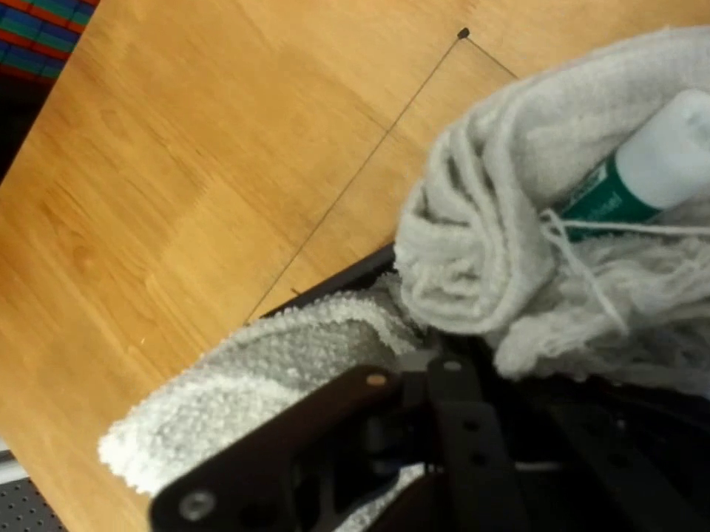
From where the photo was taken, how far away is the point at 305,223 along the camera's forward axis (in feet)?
1.077

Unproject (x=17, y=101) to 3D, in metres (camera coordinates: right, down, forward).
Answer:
(-0.395, -0.193, 0.642)

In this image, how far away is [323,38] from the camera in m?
0.315

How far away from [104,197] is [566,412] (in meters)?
0.372

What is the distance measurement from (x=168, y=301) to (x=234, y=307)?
0.055 metres

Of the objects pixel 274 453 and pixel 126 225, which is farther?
pixel 126 225

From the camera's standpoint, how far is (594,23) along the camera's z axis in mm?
258

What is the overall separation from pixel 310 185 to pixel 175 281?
0.397ft

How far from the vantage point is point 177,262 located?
0.369 metres

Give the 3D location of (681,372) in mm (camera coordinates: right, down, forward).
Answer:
(73, 24, 120)

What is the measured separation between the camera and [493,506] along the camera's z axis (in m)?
0.075

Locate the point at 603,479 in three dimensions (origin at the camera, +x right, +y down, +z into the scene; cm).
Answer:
(3.8, 3.3, 8.2)

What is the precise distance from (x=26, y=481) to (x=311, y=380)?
1.126m

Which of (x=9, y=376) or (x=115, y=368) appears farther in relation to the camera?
(x=9, y=376)

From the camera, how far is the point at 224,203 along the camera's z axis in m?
0.350

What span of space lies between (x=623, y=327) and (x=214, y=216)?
0.280 meters

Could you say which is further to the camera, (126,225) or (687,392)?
(126,225)

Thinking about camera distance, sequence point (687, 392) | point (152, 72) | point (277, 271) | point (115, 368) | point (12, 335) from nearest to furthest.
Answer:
1. point (687, 392)
2. point (277, 271)
3. point (152, 72)
4. point (115, 368)
5. point (12, 335)

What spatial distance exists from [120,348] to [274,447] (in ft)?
1.110

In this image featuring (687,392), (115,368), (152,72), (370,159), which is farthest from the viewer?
(115,368)

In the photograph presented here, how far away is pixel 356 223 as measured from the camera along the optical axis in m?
0.315

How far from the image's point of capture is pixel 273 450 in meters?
0.097

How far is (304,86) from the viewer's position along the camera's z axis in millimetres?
322
